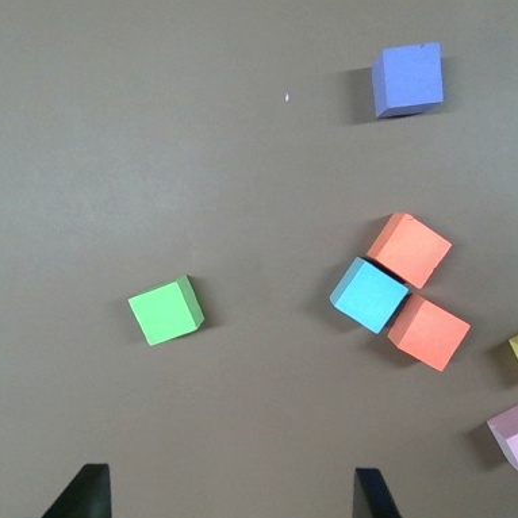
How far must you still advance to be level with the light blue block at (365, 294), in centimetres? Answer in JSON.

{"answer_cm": 42.6}

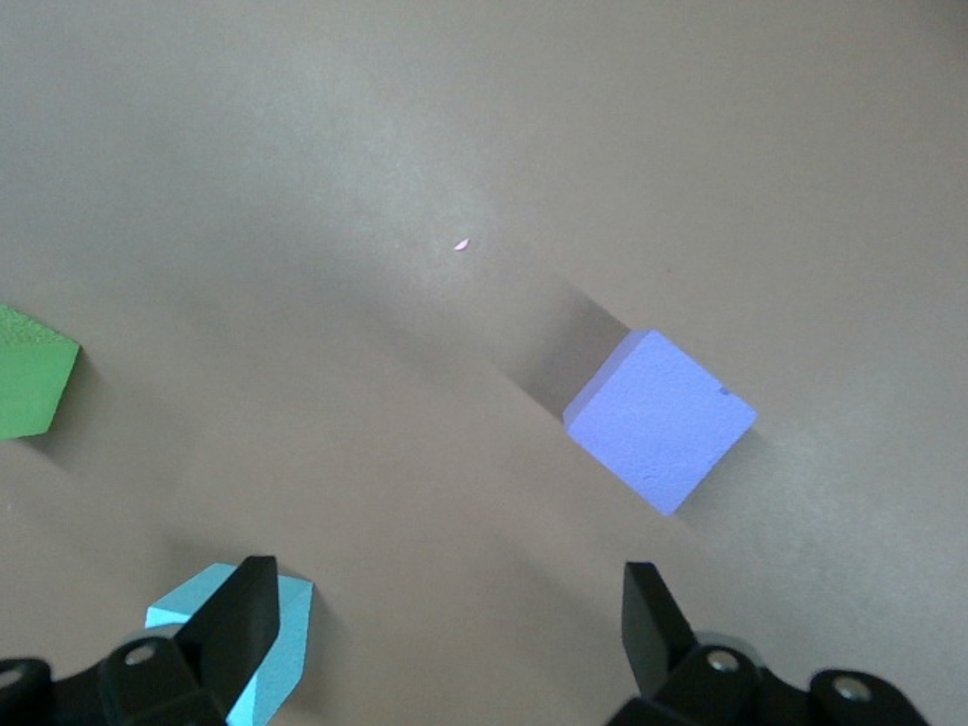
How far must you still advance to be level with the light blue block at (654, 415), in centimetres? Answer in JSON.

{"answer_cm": 9.3}

